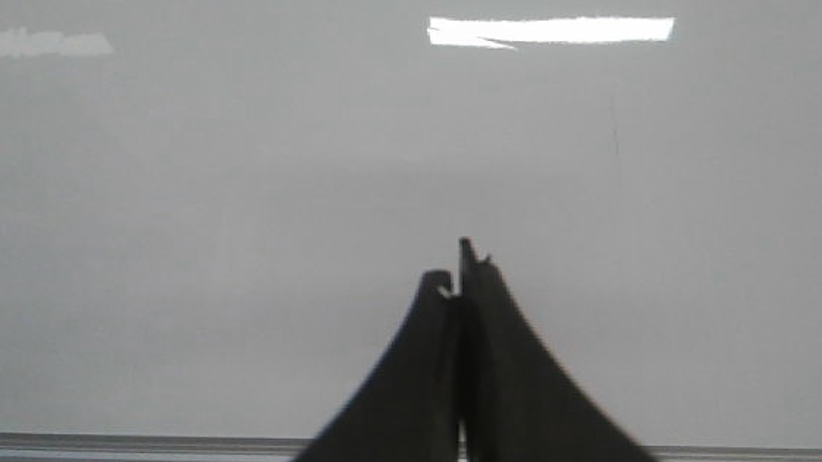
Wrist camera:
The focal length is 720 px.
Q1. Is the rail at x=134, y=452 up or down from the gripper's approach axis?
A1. Down

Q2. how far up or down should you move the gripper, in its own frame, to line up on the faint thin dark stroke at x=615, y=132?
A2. 5.5 centimeters down

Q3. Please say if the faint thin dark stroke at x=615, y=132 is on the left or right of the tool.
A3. Right

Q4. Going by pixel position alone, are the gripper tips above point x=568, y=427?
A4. Yes

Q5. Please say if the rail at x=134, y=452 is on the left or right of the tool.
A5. Left

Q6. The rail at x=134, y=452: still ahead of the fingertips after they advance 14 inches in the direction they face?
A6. No

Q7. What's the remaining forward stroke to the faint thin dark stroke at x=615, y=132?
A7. 22.8 centimeters

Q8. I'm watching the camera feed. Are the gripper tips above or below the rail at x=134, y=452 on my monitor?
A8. Above

